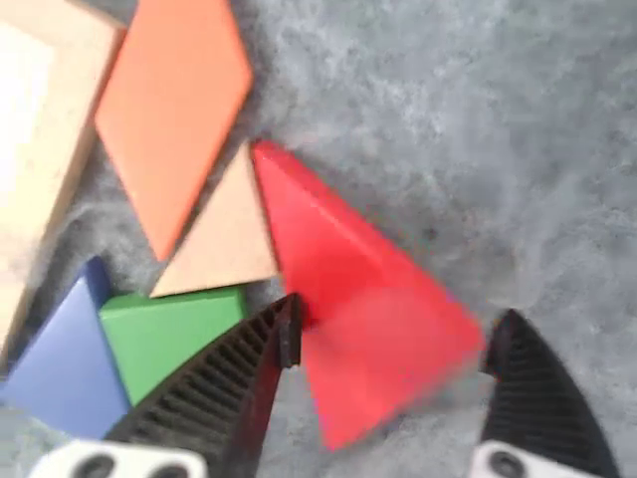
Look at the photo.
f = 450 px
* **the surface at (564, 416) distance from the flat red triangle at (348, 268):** 50 millimeters.
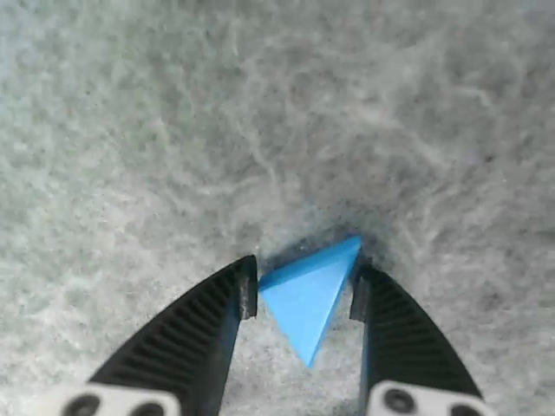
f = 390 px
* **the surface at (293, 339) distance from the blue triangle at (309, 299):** 16 millimeters.
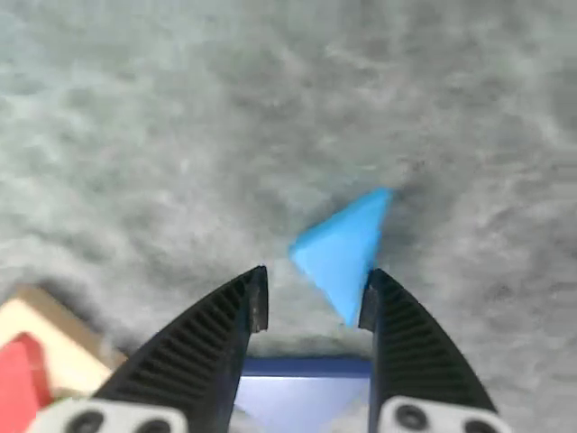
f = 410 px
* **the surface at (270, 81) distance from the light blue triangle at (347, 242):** 48 millimeters.
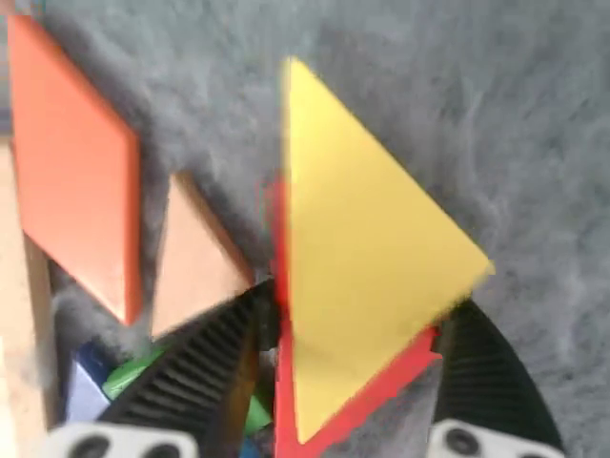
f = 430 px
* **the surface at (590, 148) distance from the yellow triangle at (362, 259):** 64 millimeters.
